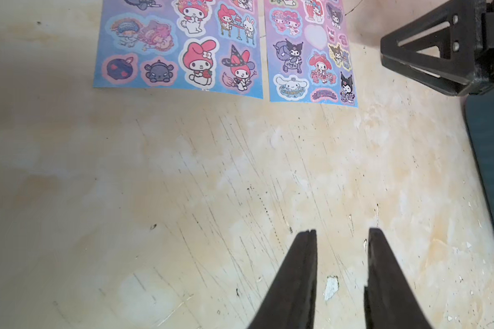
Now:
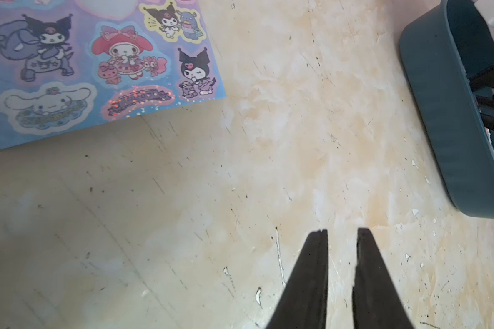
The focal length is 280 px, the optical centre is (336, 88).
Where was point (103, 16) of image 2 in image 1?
[314, 46]
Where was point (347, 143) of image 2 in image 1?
[422, 166]
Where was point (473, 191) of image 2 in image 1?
out of view
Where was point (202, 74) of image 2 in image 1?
[349, 90]
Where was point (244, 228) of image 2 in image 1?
[360, 195]
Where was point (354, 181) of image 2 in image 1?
[426, 197]
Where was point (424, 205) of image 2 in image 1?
[476, 243]
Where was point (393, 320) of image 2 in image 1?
on the gripper
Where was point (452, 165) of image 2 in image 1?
out of view
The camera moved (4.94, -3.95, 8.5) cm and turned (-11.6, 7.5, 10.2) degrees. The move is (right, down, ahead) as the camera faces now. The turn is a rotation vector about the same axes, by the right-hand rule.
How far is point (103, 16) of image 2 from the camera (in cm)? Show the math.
Match in image 1: (314, 46)
Lens distortion: small
With the camera's turn undone = (314, 46) rotated by (11.6, -7.5, -10.2) degrees = (261, -8)
Shift in x = 261 - 103 = 158 px
Pixels from centre = 261 - 336 = -75 px
Depth = (focal length × move right - pixels from centre × move ahead) / shift = (280 × 4.94 - (-75) × 8.5) / 158 = (1383.2 - (-637.5)) / 158 = 2020.7 / 158 = 12.8 cm
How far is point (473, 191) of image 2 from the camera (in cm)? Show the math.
Match in image 1: out of view, so can't triangulate
Depth ≈ 29.1 cm
